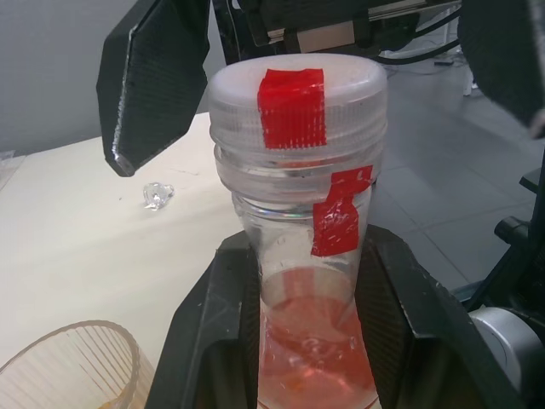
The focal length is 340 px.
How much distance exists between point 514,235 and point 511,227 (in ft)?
0.049

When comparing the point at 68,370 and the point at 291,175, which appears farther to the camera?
the point at 68,370

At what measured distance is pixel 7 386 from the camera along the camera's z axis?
5.61 inches

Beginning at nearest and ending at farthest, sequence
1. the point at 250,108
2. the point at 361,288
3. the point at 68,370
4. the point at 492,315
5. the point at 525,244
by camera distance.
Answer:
the point at 250,108 → the point at 361,288 → the point at 68,370 → the point at 492,315 → the point at 525,244

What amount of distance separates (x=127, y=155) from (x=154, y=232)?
0.316 meters

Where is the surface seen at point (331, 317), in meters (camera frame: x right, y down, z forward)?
(0.015, 0.030, 0.086)

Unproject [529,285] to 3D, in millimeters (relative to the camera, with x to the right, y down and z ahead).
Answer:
(422, 139, 546)

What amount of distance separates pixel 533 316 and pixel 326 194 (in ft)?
1.319

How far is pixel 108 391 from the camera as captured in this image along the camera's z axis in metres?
0.178

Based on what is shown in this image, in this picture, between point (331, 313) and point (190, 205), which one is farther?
point (190, 205)

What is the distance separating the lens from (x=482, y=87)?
0.085 metres

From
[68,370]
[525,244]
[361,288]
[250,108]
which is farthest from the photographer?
[525,244]

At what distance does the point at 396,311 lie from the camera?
2.38 inches

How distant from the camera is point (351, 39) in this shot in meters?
0.108

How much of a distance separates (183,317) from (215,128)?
1.44 inches

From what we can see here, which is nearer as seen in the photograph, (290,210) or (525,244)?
(290,210)

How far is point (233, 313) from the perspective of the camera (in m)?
0.061

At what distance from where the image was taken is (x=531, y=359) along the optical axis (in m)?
0.322

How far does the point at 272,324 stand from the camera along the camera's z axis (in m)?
0.091

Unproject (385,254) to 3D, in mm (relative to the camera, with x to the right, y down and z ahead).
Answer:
(24, 11, 72)

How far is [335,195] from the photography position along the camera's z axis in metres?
0.063

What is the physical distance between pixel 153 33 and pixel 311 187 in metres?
0.051

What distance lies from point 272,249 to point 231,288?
0.013 meters
